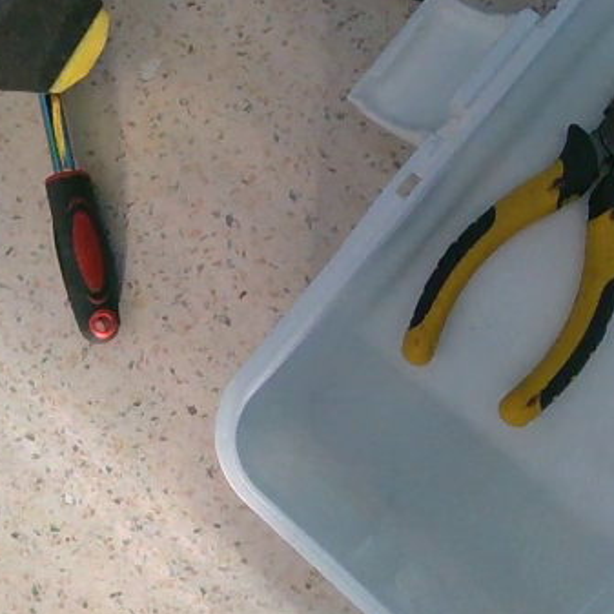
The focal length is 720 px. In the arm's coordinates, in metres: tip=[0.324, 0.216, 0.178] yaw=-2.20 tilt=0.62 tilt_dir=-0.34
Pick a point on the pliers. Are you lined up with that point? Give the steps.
Pliers: at (607, 159)
Where the gripper would land if lowered straight down: (396, 436)
Offset right in the image: about 0.074 m
Offset up in the image: about 0.092 m
Image right, in the arm's axes = (cos(yaw), sin(yaw)) = (cos(-2.20), sin(-2.20)) = (-0.589, -0.808)
Image up, in the arm's axes = (-sin(yaw), cos(yaw)) = (0.808, -0.589)
Move = offset right * image right + offset up * image up = 0.074 * (-0.589, -0.808) + 0.092 * (0.808, -0.589) = (0.031, -0.114) m
Target = tip + move = (0.324, 0.216) + (0.031, -0.114) = (0.355, 0.102) m
Distance to move = sqrt(0.031^2 + (-0.114)^2) = 0.118 m
Lined up (within 0.02 m)? 0.118 >= 0.02, so no
